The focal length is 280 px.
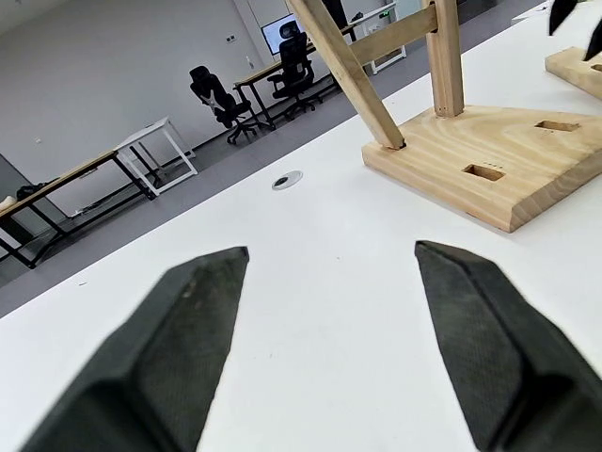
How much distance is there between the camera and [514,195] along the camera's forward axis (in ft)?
0.678

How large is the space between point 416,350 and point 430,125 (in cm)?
28.2

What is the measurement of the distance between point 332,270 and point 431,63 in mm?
274

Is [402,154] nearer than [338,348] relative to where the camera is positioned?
No

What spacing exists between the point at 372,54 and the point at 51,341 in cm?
51.3

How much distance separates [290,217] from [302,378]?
22.1 cm

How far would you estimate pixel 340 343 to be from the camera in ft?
0.666

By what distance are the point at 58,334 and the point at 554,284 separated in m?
0.516

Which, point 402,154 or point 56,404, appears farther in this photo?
point 402,154

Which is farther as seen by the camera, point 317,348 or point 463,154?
point 463,154

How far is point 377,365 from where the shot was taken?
0.181m

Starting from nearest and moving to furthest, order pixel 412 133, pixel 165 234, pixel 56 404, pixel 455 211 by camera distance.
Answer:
pixel 56 404, pixel 455 211, pixel 412 133, pixel 165 234

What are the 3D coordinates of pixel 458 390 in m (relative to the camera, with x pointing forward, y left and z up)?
(0.073, -0.036, -0.038)

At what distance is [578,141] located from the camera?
22.1 cm

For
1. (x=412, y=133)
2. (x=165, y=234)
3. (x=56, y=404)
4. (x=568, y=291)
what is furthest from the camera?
(x=165, y=234)

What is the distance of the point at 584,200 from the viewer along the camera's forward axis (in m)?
0.213

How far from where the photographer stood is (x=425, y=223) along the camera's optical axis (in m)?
0.268

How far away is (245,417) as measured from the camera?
0.611ft

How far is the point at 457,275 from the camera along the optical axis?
7.0cm

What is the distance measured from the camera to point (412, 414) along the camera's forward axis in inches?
6.04

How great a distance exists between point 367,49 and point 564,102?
0.245m

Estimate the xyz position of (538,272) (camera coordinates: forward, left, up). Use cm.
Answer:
(18.7, -14.4, -2.1)

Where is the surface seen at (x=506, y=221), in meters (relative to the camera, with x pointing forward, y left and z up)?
(0.212, -0.139, 0.014)
